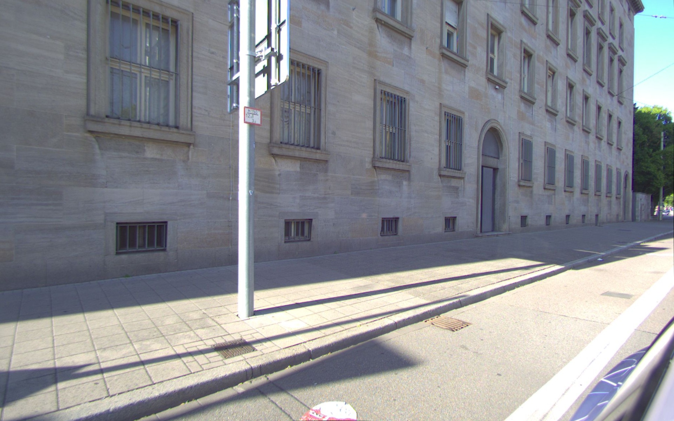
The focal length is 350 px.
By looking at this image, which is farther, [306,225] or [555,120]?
[555,120]

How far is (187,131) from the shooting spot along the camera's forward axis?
21.4 feet

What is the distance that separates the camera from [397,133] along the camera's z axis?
1102cm

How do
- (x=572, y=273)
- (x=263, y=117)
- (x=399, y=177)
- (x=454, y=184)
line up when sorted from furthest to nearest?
(x=454, y=184)
(x=399, y=177)
(x=572, y=273)
(x=263, y=117)

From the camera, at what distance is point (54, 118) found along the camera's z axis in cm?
535

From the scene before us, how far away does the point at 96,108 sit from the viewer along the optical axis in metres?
5.65

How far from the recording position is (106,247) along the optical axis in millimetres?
5795

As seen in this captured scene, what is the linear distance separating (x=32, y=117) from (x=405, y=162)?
28.6ft

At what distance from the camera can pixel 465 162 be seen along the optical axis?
13.1m

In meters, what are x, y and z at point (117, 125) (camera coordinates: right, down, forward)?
(-3.57, -1.29, 5.79)

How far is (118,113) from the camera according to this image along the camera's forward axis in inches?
238

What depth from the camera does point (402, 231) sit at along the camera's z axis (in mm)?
10827

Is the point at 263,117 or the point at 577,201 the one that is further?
the point at 577,201

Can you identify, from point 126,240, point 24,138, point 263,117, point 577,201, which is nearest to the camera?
point 263,117

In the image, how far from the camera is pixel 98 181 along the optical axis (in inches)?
225

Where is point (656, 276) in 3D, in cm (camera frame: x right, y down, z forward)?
(704, 147, 758)

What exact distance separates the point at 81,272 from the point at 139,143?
2.24m

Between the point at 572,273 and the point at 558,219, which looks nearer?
the point at 572,273

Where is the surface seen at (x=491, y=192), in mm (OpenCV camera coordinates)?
(6878, -578, 15073)

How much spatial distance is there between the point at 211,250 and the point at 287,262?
1617mm

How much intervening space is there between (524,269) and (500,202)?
28.3 feet

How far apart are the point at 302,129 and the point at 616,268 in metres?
8.39

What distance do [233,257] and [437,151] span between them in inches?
314
